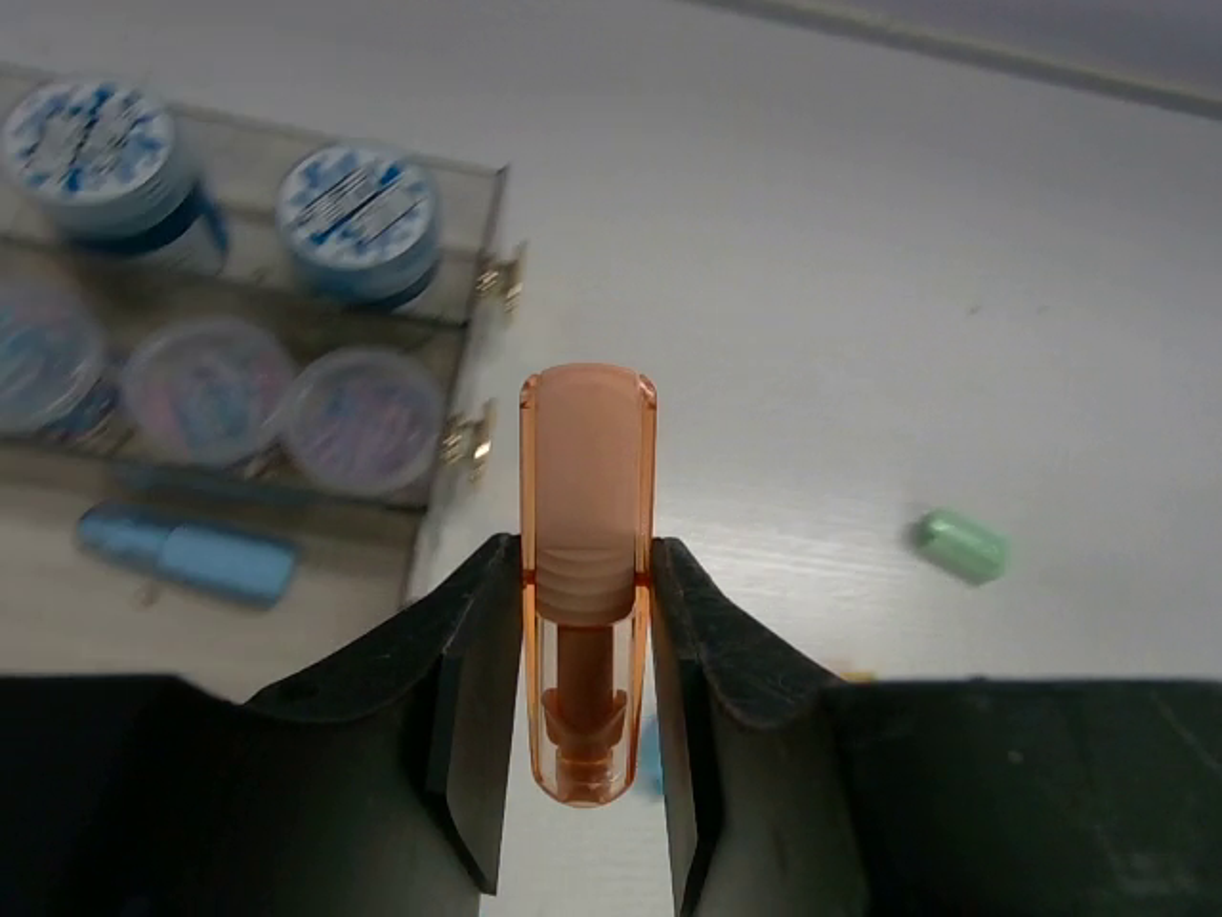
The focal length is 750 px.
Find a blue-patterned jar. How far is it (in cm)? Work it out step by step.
Position in the image: (358, 211)
Edges: (358, 146), (358, 308)
Size in the image = 308 - 146 = 162 px
Actual size ≈ 6.8 cm
Distance = focal length × actual size / size in the image = 750 × 6.8 / 162 = 31.5 cm
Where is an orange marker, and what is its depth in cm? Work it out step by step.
Position in the image: (587, 411)
Edges: (589, 365), (589, 805)
Size in the image = 805 - 365 = 440 px
Actual size ≈ 8.3 cm
Distance = focal length × actual size / size in the image = 750 × 8.3 / 440 = 14.1 cm
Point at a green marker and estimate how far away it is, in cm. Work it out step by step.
Position in the image: (957, 543)
Edges: (919, 523), (1004, 570)
Size in the image = √((1004 - 919)² + (570 - 523)²) = 97 px
Actual size ≈ 4.6 cm
Distance = focal length × actual size / size in the image = 750 × 4.6 / 97 = 35.6 cm
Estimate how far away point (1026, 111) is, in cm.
49.2
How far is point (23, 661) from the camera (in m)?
0.287
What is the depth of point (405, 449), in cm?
29.1
